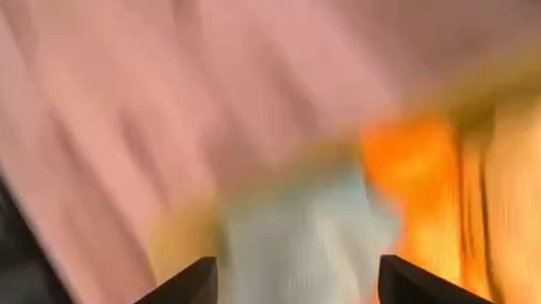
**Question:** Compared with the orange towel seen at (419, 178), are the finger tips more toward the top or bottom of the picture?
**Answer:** bottom

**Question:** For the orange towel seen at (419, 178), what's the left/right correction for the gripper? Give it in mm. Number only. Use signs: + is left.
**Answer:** -81

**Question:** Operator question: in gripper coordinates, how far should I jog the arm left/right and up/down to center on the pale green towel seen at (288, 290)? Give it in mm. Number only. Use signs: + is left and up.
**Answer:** [-6, -99]

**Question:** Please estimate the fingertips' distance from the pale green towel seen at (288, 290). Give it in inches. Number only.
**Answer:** 7.0

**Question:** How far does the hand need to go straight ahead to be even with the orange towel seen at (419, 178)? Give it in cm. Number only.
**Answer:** 13.5

